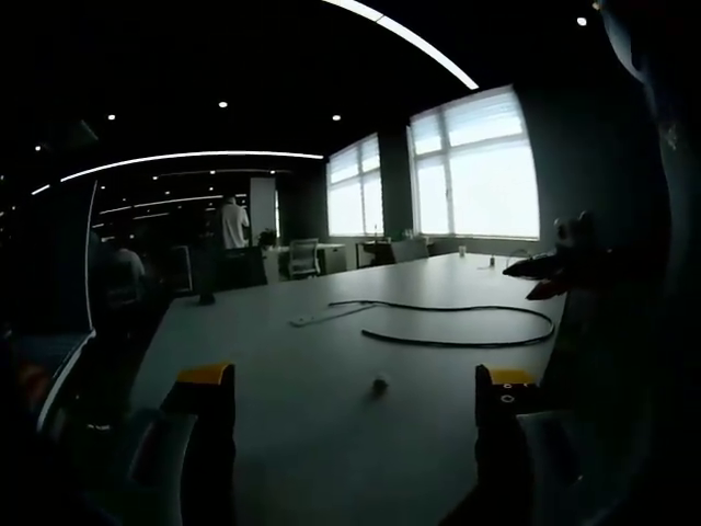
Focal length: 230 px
From the viewpoint of this photo, point x=491, y=318 is 57.5 cm away.
Comparing point x=378, y=374 and point x=332, y=155, the smaller distance from the camera belongs to point x=378, y=374.
Point x=491, y=318 lies at a distance from point x=463, y=408 of about 39.2 cm.
The vector from point x=332, y=155 to point x=215, y=271 has a length of 500.6 cm.
Point x=368, y=176 is at a depth of 419.4 cm.
Between point x=215, y=271 and point x=463, y=408, the more distant from the lens is point x=215, y=271.
The photo places point x=509, y=128 at a depth of 184.9 cm.
